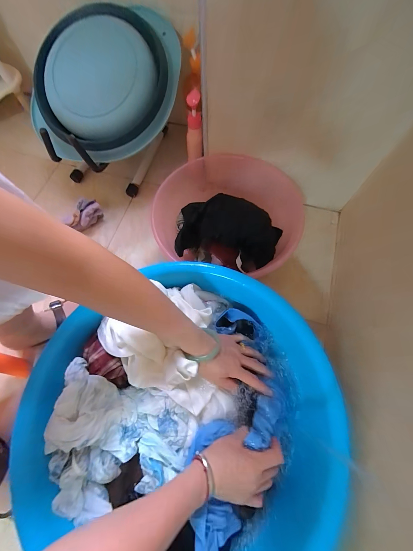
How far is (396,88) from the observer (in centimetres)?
41.6

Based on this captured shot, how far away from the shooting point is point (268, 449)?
1.149ft

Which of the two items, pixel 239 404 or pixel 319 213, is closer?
pixel 239 404

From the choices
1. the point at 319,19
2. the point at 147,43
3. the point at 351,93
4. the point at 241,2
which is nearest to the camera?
the point at 241,2

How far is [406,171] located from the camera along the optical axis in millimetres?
504

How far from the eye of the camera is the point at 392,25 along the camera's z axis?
32.9cm

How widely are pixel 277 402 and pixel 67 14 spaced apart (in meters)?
1.129

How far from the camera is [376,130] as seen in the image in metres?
0.488

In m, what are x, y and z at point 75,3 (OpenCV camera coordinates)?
(-0.359, -0.742, 0.625)

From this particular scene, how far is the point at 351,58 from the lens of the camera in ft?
1.215

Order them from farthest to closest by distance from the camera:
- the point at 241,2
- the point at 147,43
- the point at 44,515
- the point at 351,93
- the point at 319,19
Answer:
the point at 147,43, the point at 351,93, the point at 44,515, the point at 319,19, the point at 241,2

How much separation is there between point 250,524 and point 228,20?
71.9cm

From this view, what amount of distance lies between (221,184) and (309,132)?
0.832 ft

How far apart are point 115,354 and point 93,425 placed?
4.14 inches

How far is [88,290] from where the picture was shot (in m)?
0.240

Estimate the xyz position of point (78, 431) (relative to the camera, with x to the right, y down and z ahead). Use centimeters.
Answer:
(-18.9, 23.1, 33.9)

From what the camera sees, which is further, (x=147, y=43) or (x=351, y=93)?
(x=147, y=43)

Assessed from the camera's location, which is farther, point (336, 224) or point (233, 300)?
point (336, 224)

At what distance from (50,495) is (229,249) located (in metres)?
0.540

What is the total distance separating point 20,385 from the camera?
1.772ft

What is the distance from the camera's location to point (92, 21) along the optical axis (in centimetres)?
59.8

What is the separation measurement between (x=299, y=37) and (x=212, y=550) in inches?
28.54

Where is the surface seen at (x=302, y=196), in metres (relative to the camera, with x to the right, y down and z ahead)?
(0.278, -0.229, 0.663)
